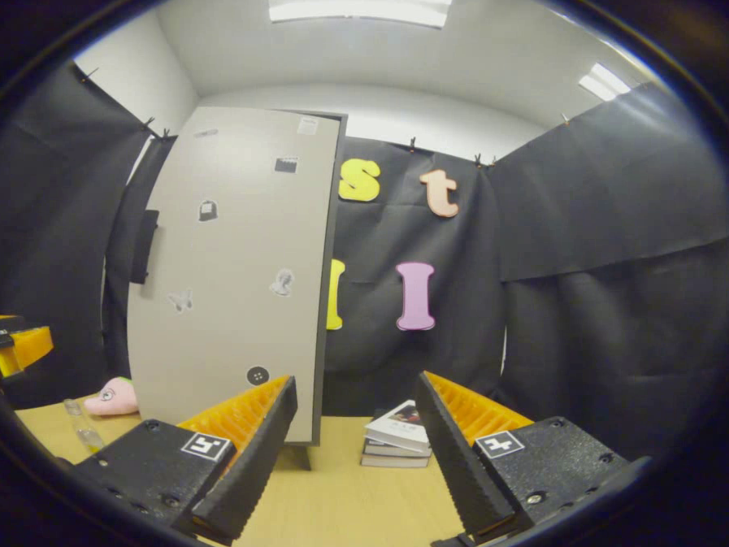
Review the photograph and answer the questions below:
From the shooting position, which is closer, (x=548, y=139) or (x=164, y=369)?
(x=164, y=369)

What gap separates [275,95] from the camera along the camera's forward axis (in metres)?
1.294

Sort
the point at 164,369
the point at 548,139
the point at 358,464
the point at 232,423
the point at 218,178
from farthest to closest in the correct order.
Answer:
1. the point at 548,139
2. the point at 358,464
3. the point at 218,178
4. the point at 164,369
5. the point at 232,423

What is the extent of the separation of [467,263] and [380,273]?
35.4 cm

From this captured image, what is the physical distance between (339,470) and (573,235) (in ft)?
3.339

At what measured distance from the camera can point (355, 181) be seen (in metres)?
1.018

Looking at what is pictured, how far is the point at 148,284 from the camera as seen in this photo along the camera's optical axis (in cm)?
27.5

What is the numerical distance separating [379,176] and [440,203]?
286 millimetres

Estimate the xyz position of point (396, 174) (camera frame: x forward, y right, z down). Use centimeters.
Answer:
(105.2, 14.2, -48.9)

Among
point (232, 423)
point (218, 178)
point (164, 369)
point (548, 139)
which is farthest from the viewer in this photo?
point (548, 139)

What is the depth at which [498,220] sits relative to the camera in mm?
1019

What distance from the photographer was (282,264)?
0.321 metres

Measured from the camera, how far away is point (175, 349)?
27.1cm

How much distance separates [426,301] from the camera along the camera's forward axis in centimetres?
91.1

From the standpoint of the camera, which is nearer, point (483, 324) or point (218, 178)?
point (218, 178)

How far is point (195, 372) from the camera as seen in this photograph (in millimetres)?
272

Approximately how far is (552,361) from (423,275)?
0.619m

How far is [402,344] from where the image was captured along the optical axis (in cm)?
87.9

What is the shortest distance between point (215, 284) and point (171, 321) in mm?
92

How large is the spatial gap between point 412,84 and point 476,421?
2.006m

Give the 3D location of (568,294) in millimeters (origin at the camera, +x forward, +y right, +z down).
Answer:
(691, 704, 78)

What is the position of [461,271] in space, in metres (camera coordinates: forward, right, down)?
(0.966, 0.378, -0.008)
